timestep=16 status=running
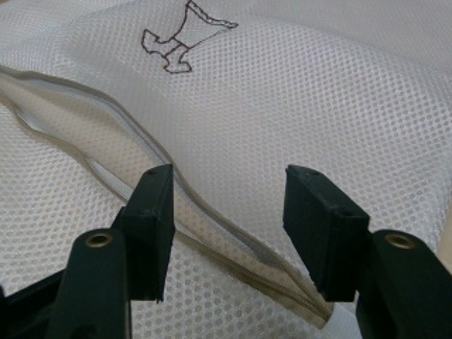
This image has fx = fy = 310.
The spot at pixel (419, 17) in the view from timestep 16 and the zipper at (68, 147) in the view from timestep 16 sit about 12 inches from each other.
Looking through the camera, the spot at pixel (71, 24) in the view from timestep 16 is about 8 inches away.
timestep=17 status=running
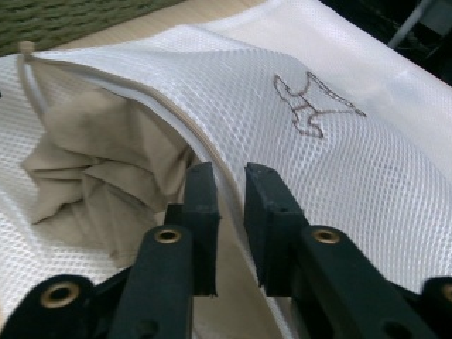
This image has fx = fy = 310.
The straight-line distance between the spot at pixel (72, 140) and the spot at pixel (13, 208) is 2 inches.
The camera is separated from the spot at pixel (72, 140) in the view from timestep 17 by 6 inches.
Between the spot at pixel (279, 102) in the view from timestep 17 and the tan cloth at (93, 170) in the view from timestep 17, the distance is 5 inches.
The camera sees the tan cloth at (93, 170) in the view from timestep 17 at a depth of 7 inches.
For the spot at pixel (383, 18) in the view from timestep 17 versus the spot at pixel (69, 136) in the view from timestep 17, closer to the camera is the spot at pixel (69, 136) in the view from timestep 17.
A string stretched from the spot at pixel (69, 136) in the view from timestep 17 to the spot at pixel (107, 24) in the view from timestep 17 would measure 8 inches.
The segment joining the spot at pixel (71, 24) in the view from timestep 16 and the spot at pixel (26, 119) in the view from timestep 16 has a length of 3 inches.
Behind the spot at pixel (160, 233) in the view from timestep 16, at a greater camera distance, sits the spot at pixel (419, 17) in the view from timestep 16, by 8 inches.
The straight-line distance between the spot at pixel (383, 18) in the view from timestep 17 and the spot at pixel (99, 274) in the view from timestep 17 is 85 inches.
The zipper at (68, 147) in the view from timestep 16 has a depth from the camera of 7 inches.
